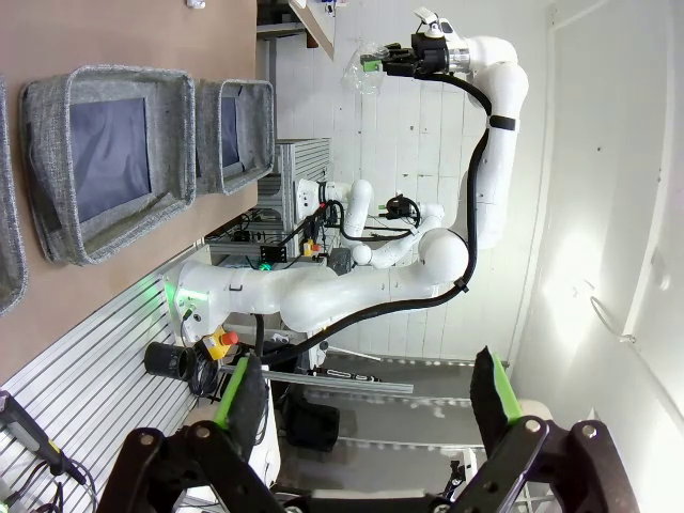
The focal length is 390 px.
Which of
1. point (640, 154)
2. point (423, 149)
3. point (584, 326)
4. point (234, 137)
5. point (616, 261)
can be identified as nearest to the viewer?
point (234, 137)

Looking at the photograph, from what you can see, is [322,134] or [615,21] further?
[322,134]

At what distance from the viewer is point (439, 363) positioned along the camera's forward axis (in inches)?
164.94

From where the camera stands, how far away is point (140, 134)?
525 mm

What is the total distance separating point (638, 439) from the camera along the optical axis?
1.537 meters

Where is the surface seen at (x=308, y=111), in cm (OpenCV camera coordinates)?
(-35.1, -142.0, 346.9)

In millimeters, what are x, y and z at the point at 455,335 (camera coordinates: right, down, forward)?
(1184, 780, 4017)

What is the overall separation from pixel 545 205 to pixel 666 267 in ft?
6.080

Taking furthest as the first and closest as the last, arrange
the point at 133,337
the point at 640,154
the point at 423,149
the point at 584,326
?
the point at 423,149
the point at 584,326
the point at 640,154
the point at 133,337

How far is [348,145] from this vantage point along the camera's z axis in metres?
3.520

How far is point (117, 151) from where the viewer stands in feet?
1.573

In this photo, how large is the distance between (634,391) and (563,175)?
1876mm

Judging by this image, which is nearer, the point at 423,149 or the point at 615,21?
the point at 615,21

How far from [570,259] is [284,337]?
87.73 inches

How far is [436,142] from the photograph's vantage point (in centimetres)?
337.8

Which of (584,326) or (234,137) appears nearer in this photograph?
(234,137)

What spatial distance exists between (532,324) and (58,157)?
3.864m

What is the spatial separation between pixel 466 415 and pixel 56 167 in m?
3.901

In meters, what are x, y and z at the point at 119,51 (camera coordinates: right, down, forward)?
(-0.334, -0.310, 0.443)

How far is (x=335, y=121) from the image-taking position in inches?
136.28

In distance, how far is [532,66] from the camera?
2920 millimetres

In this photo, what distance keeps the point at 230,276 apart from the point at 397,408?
10.369 feet

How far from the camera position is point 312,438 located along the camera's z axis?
9.291ft
